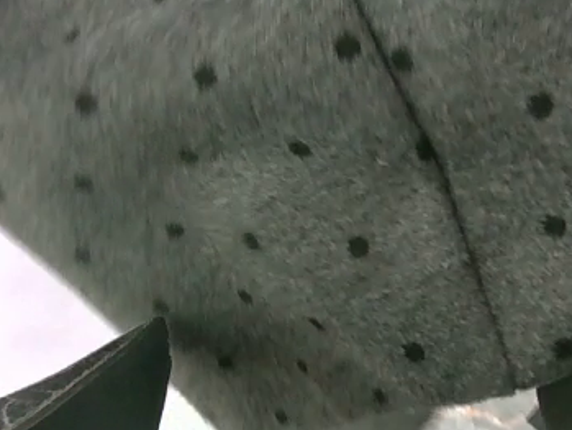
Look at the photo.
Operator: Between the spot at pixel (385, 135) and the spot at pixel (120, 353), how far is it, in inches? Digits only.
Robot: 2.6
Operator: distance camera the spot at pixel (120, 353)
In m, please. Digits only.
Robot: 0.124
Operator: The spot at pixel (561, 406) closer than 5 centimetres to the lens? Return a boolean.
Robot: False
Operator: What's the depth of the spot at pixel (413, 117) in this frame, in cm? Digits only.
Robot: 9.8
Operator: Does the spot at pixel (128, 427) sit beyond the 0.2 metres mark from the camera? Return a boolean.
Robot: False
